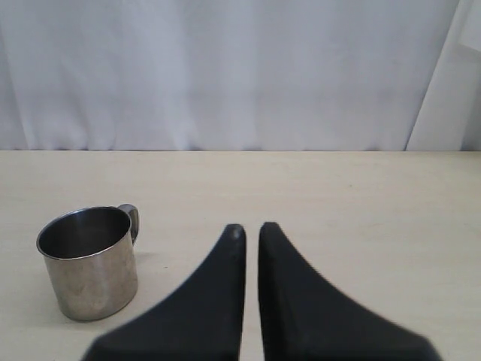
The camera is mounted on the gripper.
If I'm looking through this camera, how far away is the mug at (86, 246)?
About 402 millimetres

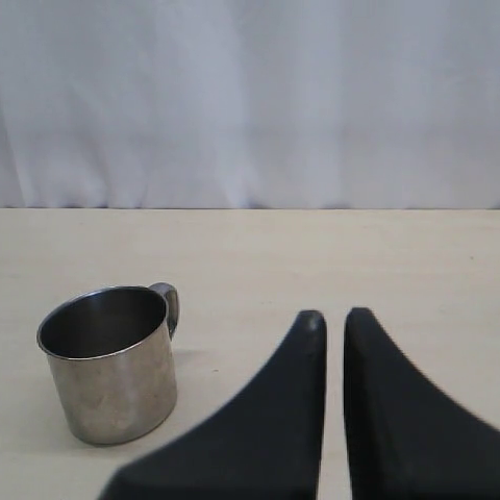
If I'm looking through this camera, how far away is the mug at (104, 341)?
About 402 millimetres

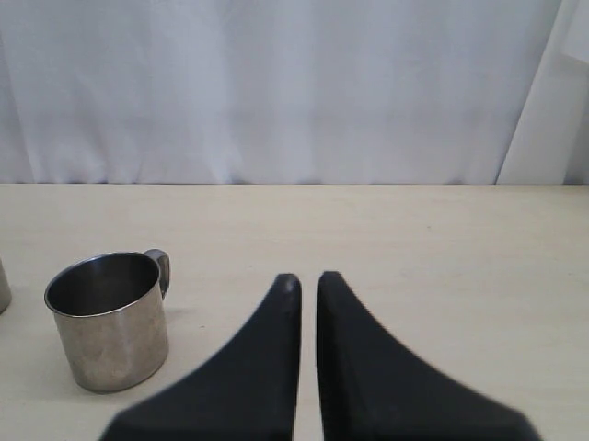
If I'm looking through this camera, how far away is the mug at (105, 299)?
About 402 millimetres

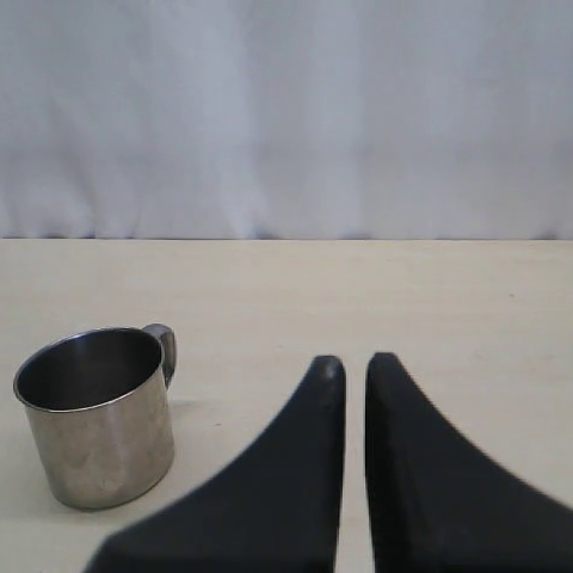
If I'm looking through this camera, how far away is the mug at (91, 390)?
About 402 millimetres

